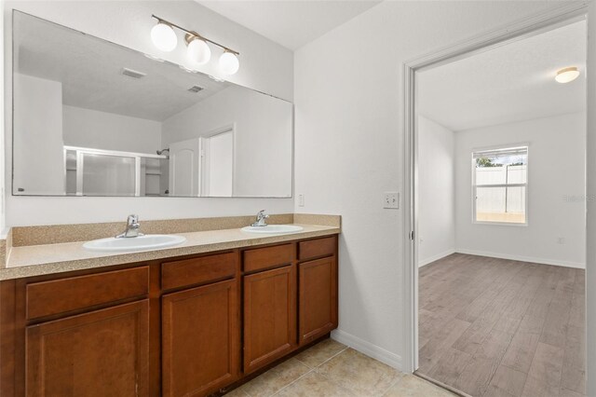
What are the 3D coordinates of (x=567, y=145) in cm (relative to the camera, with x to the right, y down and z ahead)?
(437, -85, 477)

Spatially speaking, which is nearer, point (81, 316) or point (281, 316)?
point (81, 316)

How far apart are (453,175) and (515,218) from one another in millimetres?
1297

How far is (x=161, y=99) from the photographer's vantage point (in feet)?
6.32

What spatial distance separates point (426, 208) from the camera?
4922mm

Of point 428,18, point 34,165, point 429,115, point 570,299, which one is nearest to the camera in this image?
point 34,165

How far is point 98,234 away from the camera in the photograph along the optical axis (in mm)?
1608

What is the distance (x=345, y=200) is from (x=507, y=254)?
4759 mm

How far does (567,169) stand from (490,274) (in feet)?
7.52

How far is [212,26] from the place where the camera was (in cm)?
211

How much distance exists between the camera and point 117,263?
1206 millimetres

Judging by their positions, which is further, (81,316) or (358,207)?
(358,207)

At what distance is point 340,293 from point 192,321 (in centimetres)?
120

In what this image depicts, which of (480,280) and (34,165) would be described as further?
(480,280)

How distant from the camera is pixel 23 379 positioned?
3.42 ft

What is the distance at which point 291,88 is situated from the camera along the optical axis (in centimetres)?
265

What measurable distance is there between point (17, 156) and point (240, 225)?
52.1 inches

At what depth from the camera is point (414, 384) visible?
1759mm

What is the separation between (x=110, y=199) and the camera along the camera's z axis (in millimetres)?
1682

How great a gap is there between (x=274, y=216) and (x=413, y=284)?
1.19 metres

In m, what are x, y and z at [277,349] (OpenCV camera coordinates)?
(-0.13, 0.95, 1.86)

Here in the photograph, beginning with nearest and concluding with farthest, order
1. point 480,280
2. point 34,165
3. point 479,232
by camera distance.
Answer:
point 34,165 → point 480,280 → point 479,232

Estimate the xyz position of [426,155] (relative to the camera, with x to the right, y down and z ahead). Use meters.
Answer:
(2.17, -0.73, 4.94)
